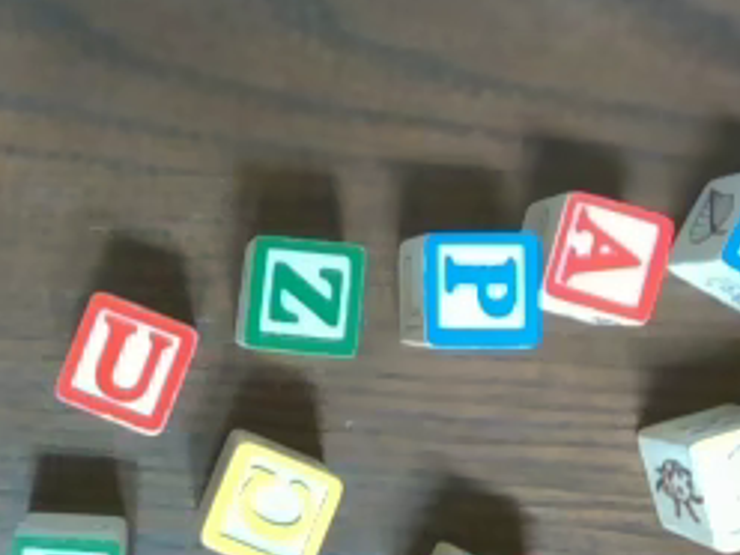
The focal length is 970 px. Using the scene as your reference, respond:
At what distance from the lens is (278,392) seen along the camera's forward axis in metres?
0.29

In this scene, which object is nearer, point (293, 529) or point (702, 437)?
point (293, 529)

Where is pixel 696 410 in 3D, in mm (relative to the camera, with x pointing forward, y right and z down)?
(312, 92, 39)

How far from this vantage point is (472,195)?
0.987ft

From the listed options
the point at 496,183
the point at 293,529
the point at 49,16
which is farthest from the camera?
the point at 496,183

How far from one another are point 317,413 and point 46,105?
12.1cm

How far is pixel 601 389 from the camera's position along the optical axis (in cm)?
30.6

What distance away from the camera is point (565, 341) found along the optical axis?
30.5 cm

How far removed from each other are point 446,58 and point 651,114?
0.207 feet

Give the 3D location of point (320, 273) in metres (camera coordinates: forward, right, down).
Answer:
(0.259, -0.014, -0.001)

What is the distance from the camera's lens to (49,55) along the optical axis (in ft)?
0.91

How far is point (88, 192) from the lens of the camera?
0.28 meters

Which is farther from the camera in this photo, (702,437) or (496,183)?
(496,183)

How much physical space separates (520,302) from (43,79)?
149mm

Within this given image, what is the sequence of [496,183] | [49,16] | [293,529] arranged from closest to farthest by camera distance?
1. [293,529]
2. [49,16]
3. [496,183]

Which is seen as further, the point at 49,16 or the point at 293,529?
the point at 49,16

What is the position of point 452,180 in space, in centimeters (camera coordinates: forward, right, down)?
(30.0, 2.2, -2.9)

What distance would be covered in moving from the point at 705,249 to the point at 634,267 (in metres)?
0.03

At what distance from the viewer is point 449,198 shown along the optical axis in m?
0.30

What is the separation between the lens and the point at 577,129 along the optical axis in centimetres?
30.8

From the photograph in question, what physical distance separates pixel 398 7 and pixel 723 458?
0.502 ft

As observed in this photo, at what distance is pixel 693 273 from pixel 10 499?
8.11 inches

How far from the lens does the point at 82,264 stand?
10.86 inches
